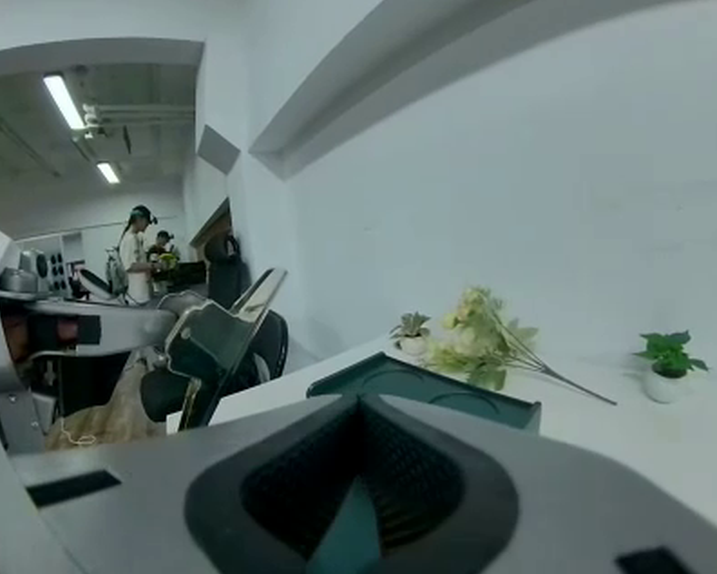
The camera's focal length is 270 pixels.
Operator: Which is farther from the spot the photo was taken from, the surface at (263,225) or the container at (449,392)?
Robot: surface at (263,225)
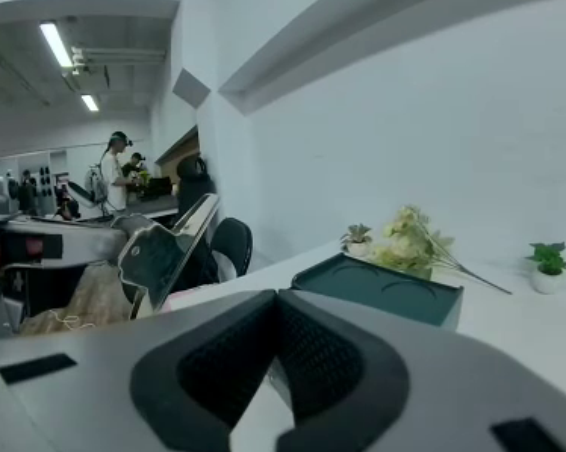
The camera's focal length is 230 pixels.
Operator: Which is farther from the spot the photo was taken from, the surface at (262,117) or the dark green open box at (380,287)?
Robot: surface at (262,117)
